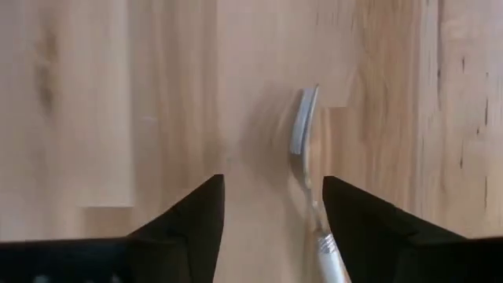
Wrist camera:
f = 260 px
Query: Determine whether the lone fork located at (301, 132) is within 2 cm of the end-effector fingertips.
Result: no
